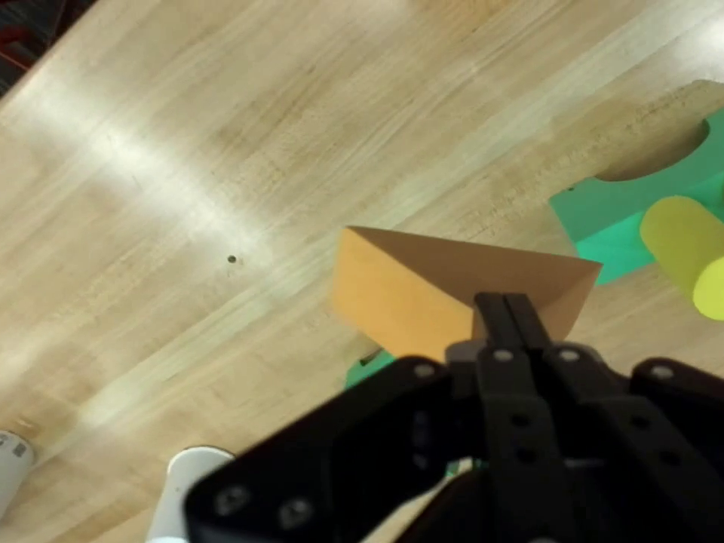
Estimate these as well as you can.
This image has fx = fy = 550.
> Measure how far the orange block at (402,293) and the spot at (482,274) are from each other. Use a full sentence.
A string stretched from the orange block at (402,293) to the spot at (482,274) would measure 3 centimeters.
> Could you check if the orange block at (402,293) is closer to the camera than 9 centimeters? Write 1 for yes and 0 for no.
0
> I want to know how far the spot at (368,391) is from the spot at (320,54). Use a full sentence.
The distance separating the spot at (368,391) and the spot at (320,54) is roughly 30 centimeters.
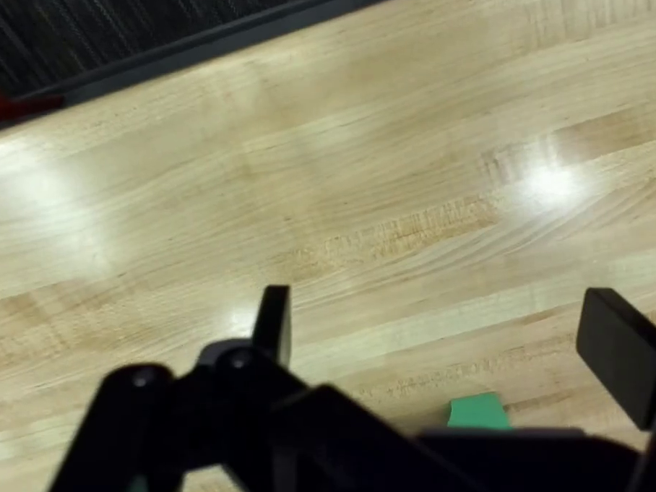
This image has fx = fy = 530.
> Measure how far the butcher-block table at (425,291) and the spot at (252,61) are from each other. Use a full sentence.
A string stretched from the butcher-block table at (425,291) to the spot at (252,61) would measure 19 centimeters.
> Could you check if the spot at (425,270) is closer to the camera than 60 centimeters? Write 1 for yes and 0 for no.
1
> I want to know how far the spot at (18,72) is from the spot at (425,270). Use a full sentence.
The distance separating the spot at (18,72) and the spot at (425,270) is roughly 120 centimeters.
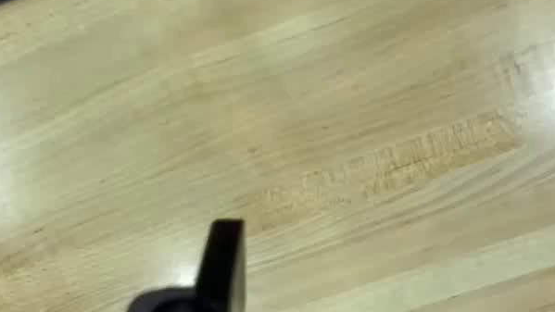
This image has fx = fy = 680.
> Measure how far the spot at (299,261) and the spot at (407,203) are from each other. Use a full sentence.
A string stretched from the spot at (299,261) to the spot at (407,203) would measure 7 centimeters.
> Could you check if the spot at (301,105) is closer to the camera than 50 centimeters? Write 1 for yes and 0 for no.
1
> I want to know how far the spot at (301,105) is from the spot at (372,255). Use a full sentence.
The distance separating the spot at (301,105) and the spot at (372,255) is roughly 10 centimeters.
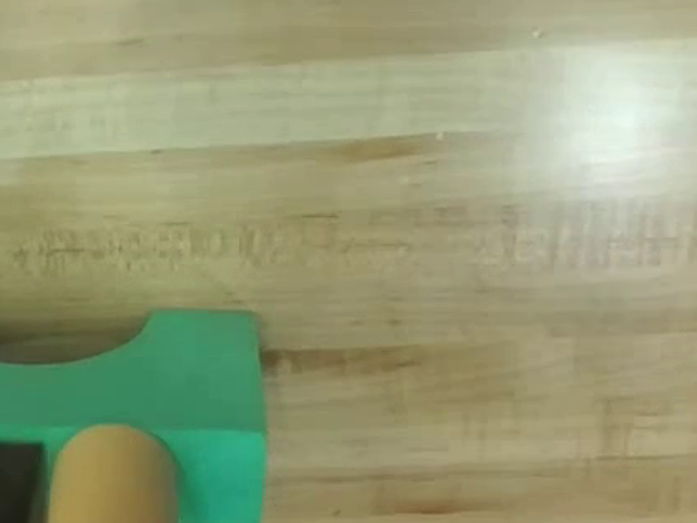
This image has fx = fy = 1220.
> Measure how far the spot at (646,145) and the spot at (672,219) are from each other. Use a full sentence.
A string stretched from the spot at (646,145) to the spot at (672,219) would measure 3 centimeters.
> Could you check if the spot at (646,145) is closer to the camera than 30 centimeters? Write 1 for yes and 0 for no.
0
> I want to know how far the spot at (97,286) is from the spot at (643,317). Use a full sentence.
The distance separating the spot at (97,286) and the spot at (643,317) is roughly 19 centimeters.
